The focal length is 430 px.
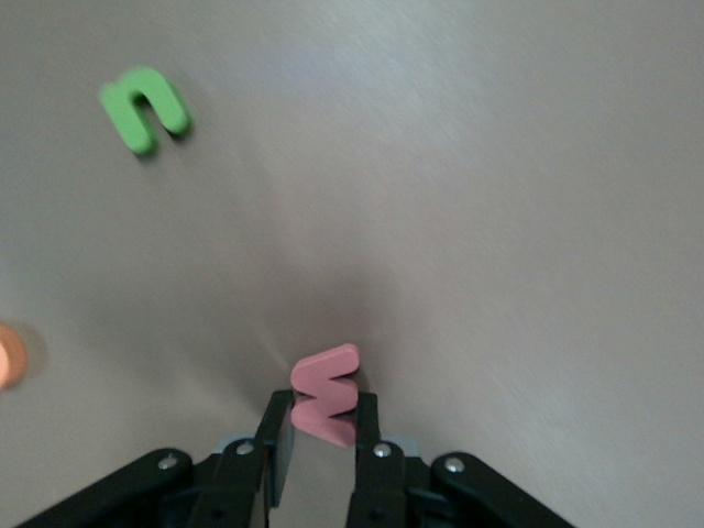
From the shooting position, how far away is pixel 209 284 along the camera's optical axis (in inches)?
6.18

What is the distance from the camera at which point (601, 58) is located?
0.148 m

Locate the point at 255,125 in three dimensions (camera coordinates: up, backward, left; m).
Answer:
(0.050, -0.151, 0.035)

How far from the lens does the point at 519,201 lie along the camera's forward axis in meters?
0.153

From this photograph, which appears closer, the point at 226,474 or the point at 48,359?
the point at 226,474

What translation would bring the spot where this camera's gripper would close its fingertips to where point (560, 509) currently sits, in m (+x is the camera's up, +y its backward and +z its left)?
(-0.036, -0.001, -0.091)

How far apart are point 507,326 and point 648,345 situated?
54mm

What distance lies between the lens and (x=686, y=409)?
160 millimetres

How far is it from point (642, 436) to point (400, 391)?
9.5 cm

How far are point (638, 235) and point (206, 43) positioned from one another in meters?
0.170

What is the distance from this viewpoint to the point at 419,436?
16.2 centimetres

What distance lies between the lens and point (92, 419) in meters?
0.163

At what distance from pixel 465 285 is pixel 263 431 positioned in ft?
0.281

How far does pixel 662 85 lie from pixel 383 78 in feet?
0.323

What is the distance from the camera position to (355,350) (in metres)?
0.150

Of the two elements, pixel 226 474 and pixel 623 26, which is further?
pixel 623 26

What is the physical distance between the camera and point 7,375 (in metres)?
0.156

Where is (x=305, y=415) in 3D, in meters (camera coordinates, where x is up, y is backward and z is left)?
(-0.051, -0.145, 0.017)

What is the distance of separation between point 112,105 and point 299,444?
0.139 m

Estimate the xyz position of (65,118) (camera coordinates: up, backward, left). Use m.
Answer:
(0.053, -0.151, 0.104)

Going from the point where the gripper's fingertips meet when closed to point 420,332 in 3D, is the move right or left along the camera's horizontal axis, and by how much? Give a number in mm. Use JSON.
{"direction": "right", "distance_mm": 35}

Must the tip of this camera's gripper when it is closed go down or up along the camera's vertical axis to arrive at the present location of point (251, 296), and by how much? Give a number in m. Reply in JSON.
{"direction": "up", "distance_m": 0.048}

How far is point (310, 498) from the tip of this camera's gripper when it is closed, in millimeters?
32

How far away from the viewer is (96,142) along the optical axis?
0.499 feet
